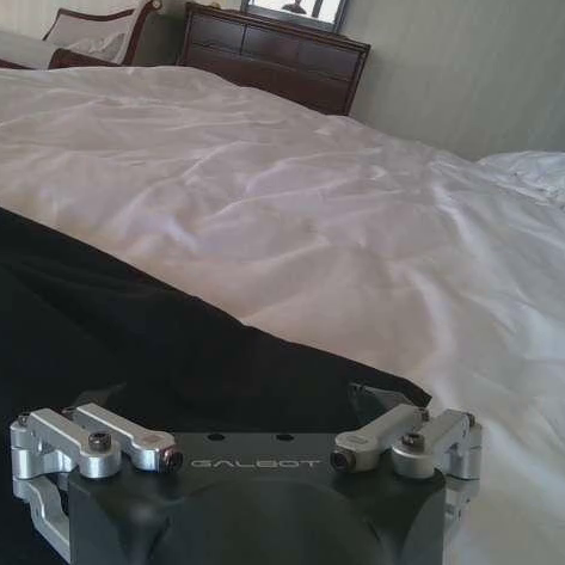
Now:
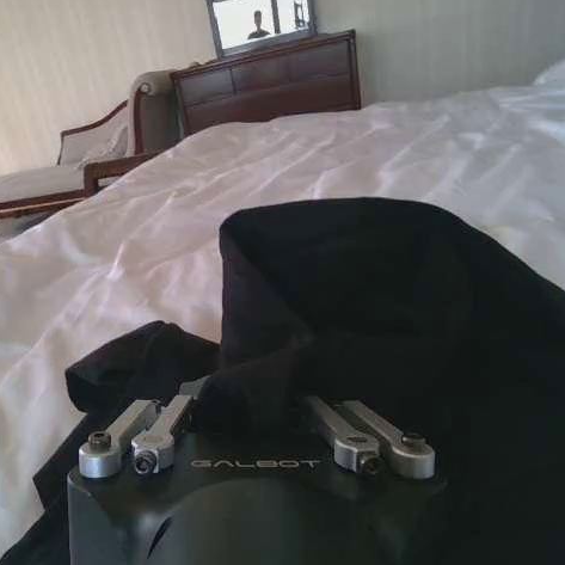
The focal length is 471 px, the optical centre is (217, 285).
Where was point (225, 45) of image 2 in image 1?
[252, 2]
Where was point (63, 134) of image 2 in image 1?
[61, 12]
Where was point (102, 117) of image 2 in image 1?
[105, 14]
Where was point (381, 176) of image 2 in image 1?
[277, 163]
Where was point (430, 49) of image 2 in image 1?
[428, 98]
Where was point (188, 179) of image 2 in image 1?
[126, 97]
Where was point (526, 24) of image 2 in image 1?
[512, 115]
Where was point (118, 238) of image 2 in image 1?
[19, 111]
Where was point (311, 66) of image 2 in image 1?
[318, 60]
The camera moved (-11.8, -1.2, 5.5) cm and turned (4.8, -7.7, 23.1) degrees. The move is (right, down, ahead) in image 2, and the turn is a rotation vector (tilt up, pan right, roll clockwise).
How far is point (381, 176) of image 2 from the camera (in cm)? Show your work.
Same point in image 1: (277, 163)
Lens distortion: small
Without the rotation = (277, 163) rotated by (-4.8, 7.7, -23.1) degrees = (294, 175)
Shift in x = 294 - 381 = -87 px
Pixels from centre = 294 - 217 = 77 px
Depth = (focal length * move right - pixels from centre * move ahead) / shift = (471 * (-11.8) - 77 * 5.5) / (-87) = (-5557.8 - 423.5) / (-87) = -5981.3 / (-87) = 68.8 cm
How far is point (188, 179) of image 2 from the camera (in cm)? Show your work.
Same point in image 1: (126, 97)
Lens distortion: small
Without the rotation = (126, 97) rotated by (-4.8, 7.7, -23.1) degrees = (135, 180)
Shift in x = 135 - 188 = -53 px
Pixels from centre = 135 - 217 = -82 px
Depth = (focal length * move right - pixels from centre * move ahead) / shift = (471 * (-11.8) - (-82) * 5.5) / (-53) = (-5557.8 - (-451)) / (-53) = -5106.8 / (-53) = 96.4 cm
